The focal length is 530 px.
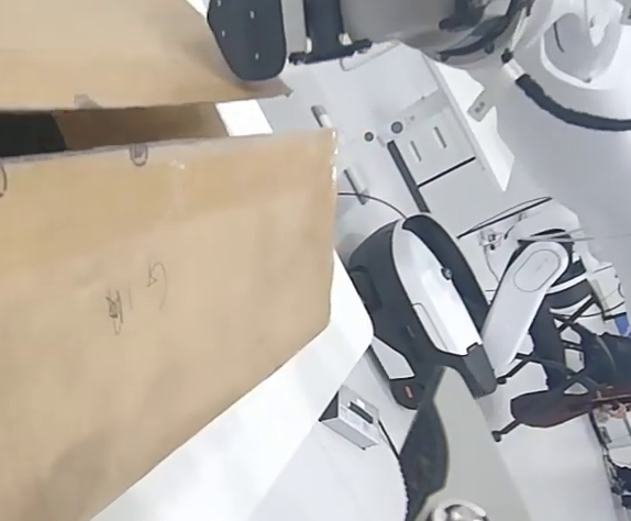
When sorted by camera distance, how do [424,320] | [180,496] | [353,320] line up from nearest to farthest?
1. [180,496]
2. [353,320]
3. [424,320]

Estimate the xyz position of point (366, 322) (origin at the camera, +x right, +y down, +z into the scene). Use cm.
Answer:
(7.0, 8.8, 76.9)

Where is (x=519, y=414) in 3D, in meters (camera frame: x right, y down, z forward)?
(0.988, 0.768, 2.803)

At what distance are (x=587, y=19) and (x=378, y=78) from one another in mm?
3337

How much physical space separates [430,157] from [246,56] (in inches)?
116.43

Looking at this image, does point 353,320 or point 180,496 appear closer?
point 180,496

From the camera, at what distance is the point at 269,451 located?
496 mm

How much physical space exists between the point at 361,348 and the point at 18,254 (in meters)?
0.617

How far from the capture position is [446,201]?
123.75 inches

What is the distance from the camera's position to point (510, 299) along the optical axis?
1.968 meters

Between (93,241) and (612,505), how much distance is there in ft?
18.058

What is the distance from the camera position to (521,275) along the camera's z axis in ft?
6.354

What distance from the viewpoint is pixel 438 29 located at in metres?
0.283

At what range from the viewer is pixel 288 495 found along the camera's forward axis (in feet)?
5.017

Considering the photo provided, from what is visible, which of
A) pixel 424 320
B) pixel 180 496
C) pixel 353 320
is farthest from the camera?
pixel 424 320

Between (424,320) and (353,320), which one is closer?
(353,320)

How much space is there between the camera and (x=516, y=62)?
1.136 feet

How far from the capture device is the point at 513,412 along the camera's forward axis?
2.827 meters

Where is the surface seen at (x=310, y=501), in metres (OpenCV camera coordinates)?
(0.001, 0.743, 1.587)

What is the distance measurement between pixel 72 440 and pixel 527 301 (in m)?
1.949

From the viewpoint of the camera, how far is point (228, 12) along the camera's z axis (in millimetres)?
265

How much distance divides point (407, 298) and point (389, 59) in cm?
246.3
